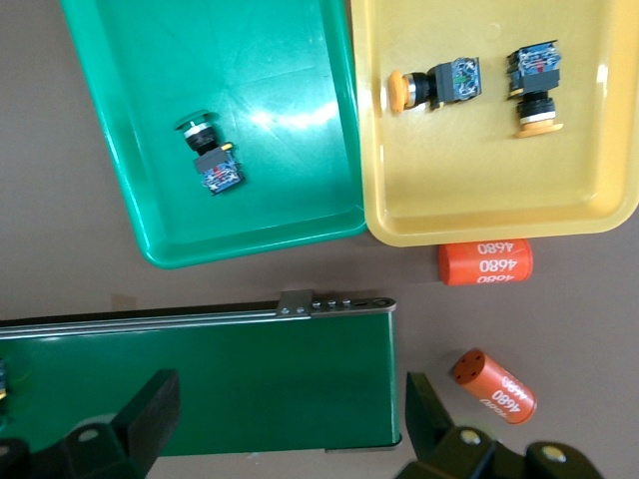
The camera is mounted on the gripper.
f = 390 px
**In which horizontal direction in the image should the gripper be moved to line up with the green tray at (267,65)?**
left

**Going by the photo, to move the green tray at (267,65) to where the yellow tray at (451,177) is, would you go right or left?**
right

**Tell me if the yellow tray at (451,177) is up or down from the green tray at (267,65) in this photo.**
down

